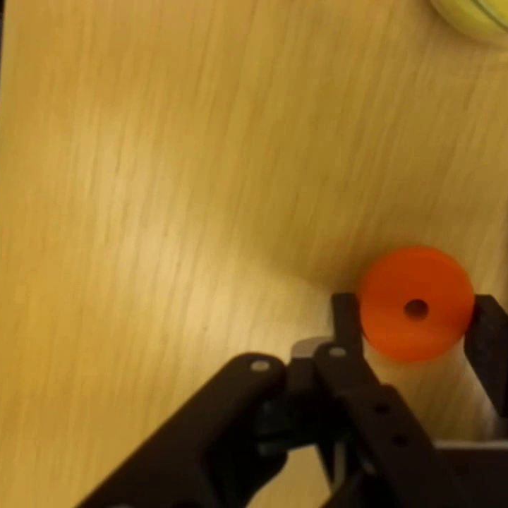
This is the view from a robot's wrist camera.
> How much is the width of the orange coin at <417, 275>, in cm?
Looks like 3.5 cm.
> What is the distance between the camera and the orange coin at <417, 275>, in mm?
The camera is 154 mm from the orange coin at <417, 275>.
